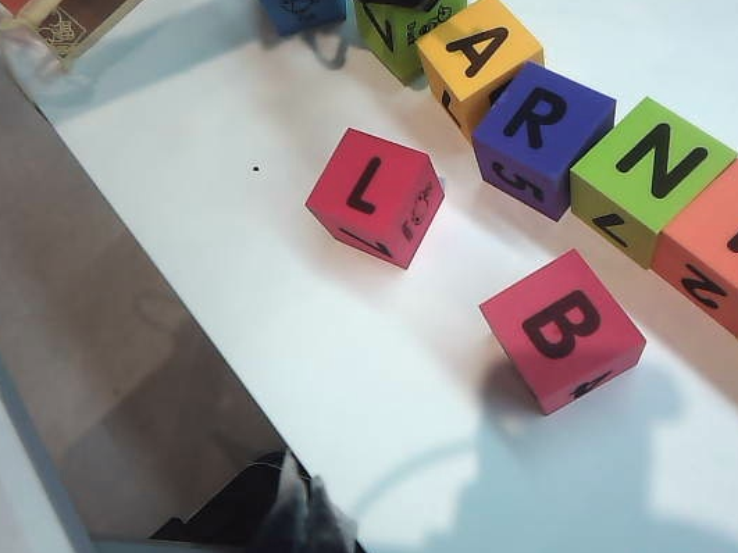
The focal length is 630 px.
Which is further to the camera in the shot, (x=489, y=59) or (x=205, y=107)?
(x=205, y=107)

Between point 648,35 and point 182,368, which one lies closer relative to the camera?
point 648,35

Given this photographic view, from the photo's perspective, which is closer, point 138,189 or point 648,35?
point 648,35

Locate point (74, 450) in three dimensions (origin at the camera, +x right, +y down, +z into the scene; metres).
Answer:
(-0.597, 0.353, 1.295)

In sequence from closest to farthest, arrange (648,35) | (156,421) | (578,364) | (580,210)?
(578,364)
(580,210)
(648,35)
(156,421)

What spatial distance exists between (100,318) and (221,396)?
0.361 metres

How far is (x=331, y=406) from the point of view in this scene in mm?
348

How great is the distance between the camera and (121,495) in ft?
4.046

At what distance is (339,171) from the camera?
1.098ft

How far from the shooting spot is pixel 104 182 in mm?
452

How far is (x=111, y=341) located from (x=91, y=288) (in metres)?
0.147

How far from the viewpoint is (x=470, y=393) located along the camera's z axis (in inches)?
12.94

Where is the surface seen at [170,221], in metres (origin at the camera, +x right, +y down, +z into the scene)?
(-0.133, -0.037, 0.422)

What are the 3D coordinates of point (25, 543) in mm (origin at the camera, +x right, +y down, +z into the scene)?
(-216, 168, 403)

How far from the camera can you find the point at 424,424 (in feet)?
1.086

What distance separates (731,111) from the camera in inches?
13.19

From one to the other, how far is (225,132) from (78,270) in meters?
1.159

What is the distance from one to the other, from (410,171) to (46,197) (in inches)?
57.88

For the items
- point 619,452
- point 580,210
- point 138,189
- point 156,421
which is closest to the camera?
point 619,452

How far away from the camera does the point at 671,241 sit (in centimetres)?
27.6

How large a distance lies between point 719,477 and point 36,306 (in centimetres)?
147.3

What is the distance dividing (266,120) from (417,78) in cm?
10.6

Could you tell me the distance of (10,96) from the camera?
170.9 cm
